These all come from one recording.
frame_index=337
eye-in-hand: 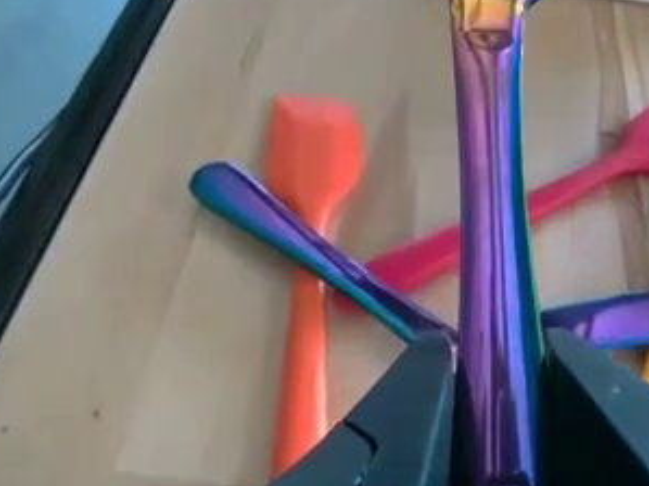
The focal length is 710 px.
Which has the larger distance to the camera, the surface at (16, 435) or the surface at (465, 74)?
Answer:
the surface at (16, 435)
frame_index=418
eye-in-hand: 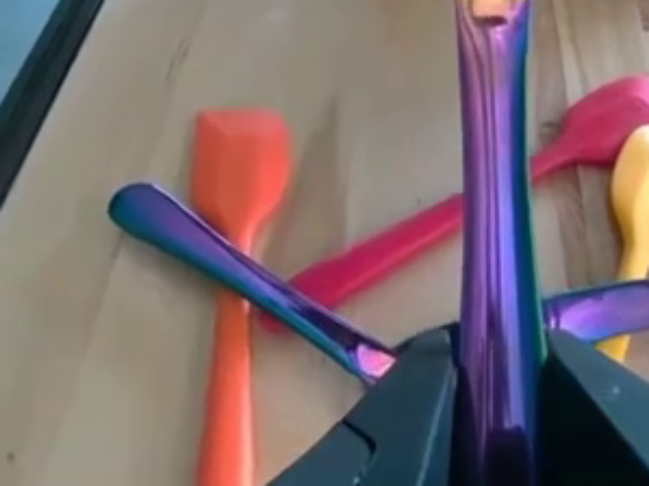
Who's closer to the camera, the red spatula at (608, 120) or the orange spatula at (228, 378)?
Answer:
the orange spatula
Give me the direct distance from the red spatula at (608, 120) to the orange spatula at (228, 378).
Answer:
18.8 cm
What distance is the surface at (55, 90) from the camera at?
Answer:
33.4 cm
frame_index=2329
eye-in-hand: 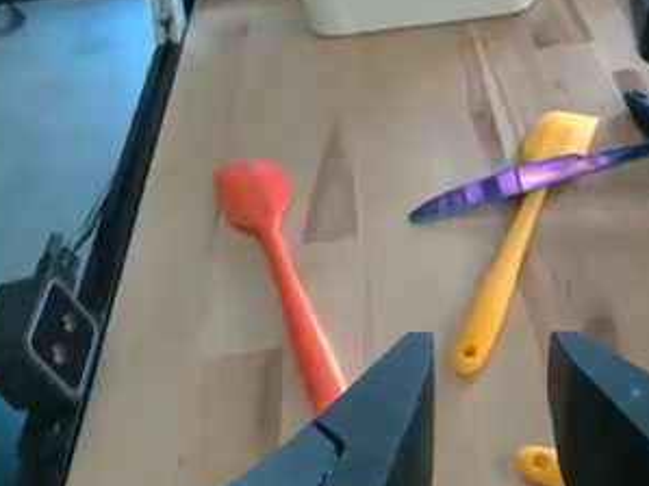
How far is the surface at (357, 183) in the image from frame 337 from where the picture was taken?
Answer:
29.0 cm
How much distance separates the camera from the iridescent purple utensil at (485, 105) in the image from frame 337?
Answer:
10.9 cm
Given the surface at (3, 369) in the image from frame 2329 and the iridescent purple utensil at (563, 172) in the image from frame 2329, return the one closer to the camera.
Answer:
the surface at (3, 369) in the image from frame 2329
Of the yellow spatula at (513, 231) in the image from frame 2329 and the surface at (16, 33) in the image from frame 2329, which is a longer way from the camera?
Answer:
the surface at (16, 33) in the image from frame 2329
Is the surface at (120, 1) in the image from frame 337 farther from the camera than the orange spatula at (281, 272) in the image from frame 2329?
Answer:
yes
